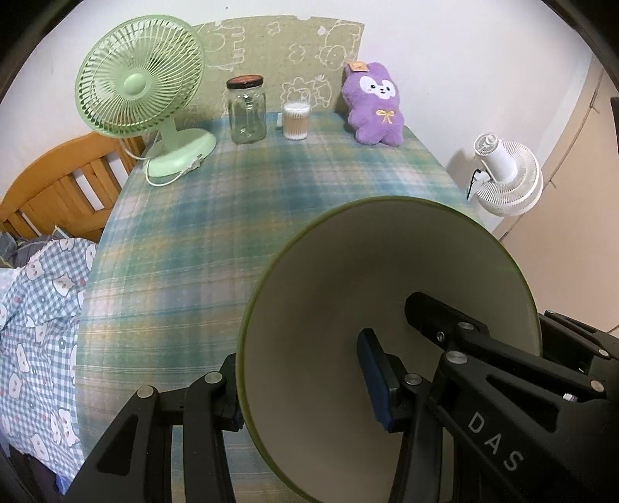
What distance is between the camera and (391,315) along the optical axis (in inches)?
4.85

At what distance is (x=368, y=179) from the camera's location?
39.2cm

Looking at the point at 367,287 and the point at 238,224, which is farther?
the point at 238,224

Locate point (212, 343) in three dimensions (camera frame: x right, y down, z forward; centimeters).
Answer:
(-10.8, 8.0, 23.4)

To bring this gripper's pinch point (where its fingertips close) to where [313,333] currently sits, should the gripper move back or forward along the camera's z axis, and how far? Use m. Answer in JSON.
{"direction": "back", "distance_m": 0.024}

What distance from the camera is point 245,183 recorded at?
0.363 meters

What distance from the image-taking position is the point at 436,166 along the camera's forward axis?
45.0 centimetres

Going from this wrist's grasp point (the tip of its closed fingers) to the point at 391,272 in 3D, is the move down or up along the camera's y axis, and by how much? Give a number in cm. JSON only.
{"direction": "up", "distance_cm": 3.3}

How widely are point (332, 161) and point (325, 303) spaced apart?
0.373 m

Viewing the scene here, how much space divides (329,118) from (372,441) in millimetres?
620

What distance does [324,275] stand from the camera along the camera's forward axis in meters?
0.102

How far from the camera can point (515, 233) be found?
94.1 centimetres

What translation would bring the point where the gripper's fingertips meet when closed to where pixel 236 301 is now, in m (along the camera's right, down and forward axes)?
(-0.087, 0.001, 0.130)

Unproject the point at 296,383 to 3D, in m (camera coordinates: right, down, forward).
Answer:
(-0.007, 0.047, 0.092)

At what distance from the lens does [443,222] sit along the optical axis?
0.094 m

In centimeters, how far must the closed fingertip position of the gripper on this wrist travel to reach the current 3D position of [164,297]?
22.1

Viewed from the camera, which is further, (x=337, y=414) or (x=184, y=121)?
(x=184, y=121)

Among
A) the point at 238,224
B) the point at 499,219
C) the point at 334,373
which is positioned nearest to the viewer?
the point at 334,373

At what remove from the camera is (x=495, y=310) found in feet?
0.297

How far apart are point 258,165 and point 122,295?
0.311 m

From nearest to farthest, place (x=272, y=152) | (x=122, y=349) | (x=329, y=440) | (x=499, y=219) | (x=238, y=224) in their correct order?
1. (x=329, y=440)
2. (x=122, y=349)
3. (x=238, y=224)
4. (x=272, y=152)
5. (x=499, y=219)

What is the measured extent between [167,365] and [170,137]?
0.423 metres

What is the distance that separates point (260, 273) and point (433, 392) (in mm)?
247

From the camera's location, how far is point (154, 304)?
247 millimetres

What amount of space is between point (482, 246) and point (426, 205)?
1.33 inches

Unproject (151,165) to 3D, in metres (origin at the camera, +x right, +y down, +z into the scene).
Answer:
(-0.323, -0.210, 0.365)
